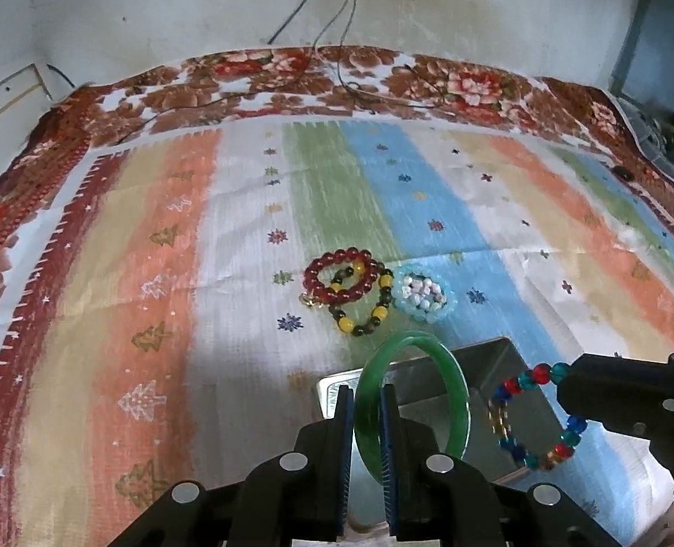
1. Is the surface at (333, 248) less than 17 centimetres from the camera? Yes or no?
No
2. Estimate the real-world distance between the surface at (333, 248) and the surface at (323, 268). I need it in centimeters.
3.4 centimetres
3. What is the distance between the surface at (547, 313) and the surface at (184, 357), measured point to point (centimeters)?
36.4 centimetres
4. I want to know how far the surface at (186, 544) is from the surface at (174, 338). I need it in centimeters.
26.2 centimetres
5. Tell me the distance between the camera and the surface at (547, 313). I need it in centimeters.
32.7 centimetres
